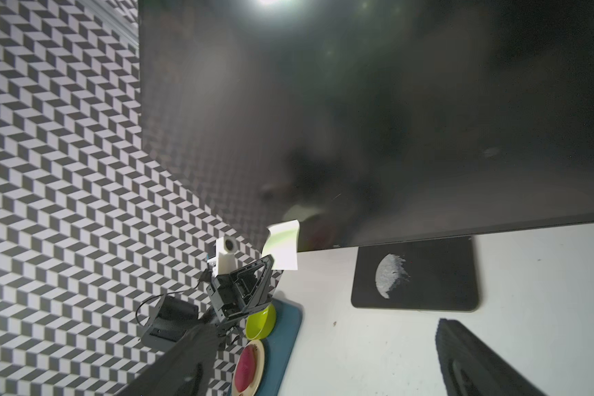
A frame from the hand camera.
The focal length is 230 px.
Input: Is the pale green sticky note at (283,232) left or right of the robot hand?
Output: left
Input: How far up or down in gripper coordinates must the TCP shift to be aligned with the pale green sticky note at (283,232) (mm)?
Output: down: 137 mm
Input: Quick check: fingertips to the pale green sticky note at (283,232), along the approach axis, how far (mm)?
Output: 262 mm
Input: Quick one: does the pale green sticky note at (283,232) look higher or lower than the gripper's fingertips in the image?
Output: higher
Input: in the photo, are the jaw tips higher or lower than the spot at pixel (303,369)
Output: higher
